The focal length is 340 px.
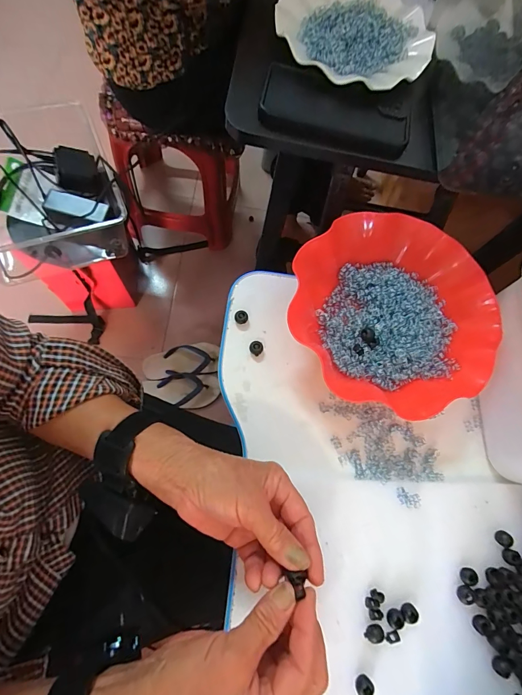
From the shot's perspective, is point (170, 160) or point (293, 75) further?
point (170, 160)

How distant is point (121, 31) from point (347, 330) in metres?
0.599

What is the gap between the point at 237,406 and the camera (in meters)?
0.375

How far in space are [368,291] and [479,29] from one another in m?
0.357

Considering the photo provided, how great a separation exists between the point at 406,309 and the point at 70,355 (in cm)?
36.2

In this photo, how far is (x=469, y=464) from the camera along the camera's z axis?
1.259ft

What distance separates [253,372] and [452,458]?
0.242m

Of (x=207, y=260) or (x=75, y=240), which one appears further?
(x=207, y=260)

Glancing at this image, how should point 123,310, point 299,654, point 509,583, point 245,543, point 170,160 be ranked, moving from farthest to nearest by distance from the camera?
point 170,160 > point 123,310 > point 509,583 > point 245,543 > point 299,654

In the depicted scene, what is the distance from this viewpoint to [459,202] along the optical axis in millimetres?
530

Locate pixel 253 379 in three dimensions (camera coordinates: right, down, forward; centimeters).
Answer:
(-0.8, 3.6, 38.9)

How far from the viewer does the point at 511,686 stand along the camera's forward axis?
12.28 inches

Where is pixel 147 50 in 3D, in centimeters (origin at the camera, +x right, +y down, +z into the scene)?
(-18.6, -48.8, 56.5)

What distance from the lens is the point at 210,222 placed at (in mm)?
1064

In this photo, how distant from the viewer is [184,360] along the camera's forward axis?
3.341 ft

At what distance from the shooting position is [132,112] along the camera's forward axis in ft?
2.417

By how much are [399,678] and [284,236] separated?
0.565 meters

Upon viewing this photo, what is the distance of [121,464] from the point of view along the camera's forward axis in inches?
11.37

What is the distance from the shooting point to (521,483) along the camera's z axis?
367 mm

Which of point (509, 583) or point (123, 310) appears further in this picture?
point (123, 310)

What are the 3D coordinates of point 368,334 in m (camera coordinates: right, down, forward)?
(0.122, -0.014, 0.390)

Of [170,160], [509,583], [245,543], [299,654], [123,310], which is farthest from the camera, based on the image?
[170,160]
